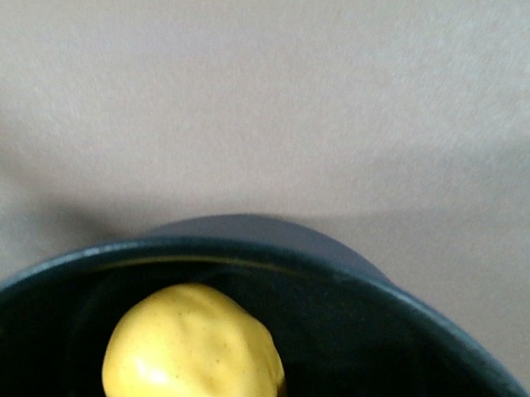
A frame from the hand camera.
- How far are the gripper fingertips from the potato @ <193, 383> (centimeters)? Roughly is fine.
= 4
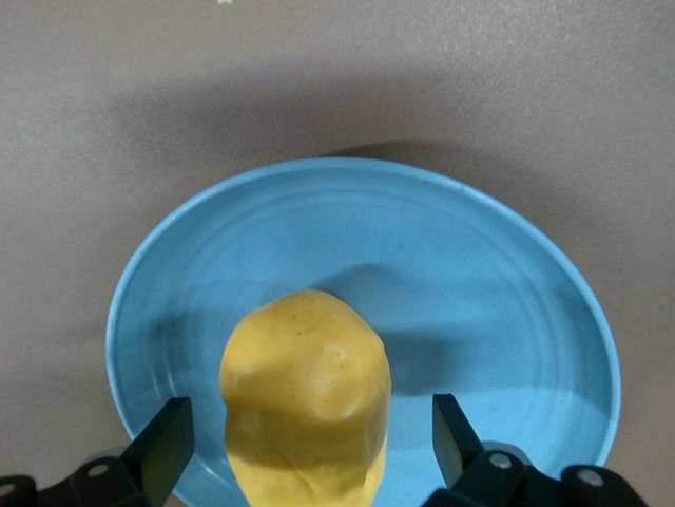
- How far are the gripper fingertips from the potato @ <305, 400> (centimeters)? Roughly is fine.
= 4
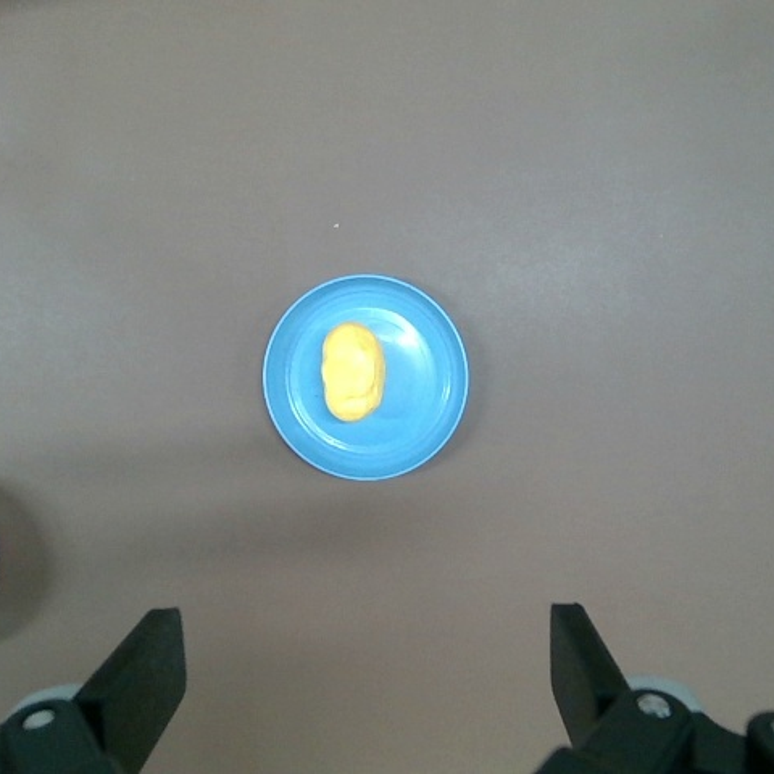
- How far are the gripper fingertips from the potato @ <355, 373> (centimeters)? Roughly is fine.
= 41
